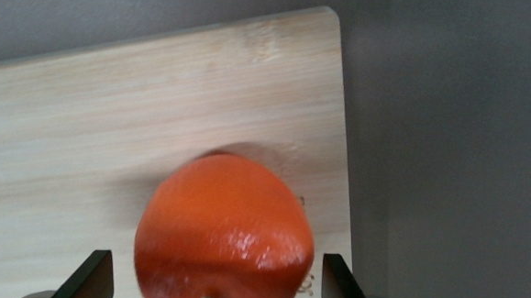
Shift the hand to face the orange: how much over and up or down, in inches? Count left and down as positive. [-0.2, -1.1]
